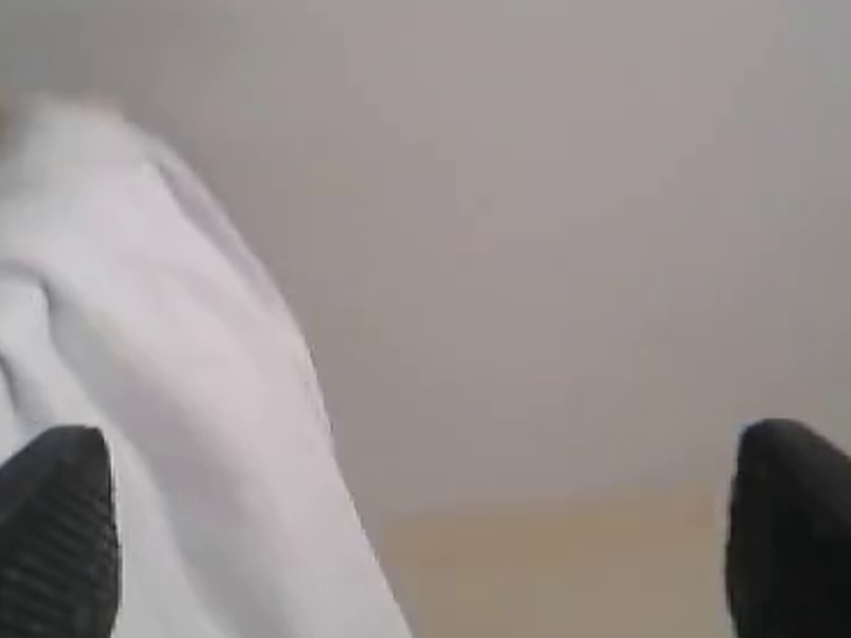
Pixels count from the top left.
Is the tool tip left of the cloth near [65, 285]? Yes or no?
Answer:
No.
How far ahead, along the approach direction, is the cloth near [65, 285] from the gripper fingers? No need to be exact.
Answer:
About 15 cm.
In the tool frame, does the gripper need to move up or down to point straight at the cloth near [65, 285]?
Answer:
Down.
